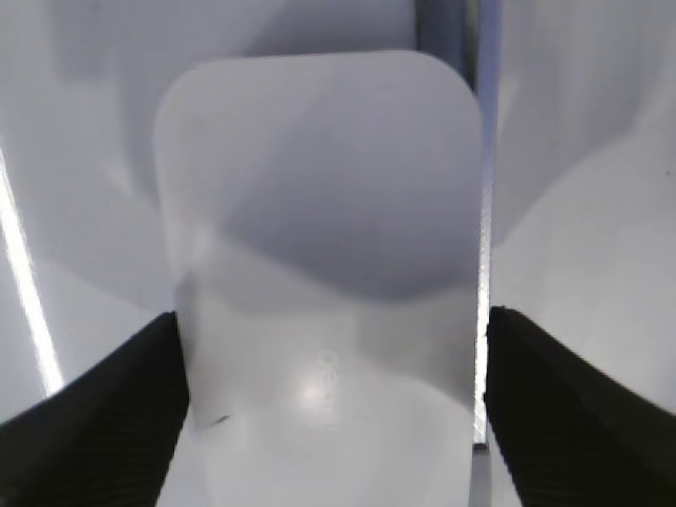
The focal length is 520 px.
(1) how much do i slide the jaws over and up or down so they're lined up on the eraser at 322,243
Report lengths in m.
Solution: 0.003 m left / 0.029 m up
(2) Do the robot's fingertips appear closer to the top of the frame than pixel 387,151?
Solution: no
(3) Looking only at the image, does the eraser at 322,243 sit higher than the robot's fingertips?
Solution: yes
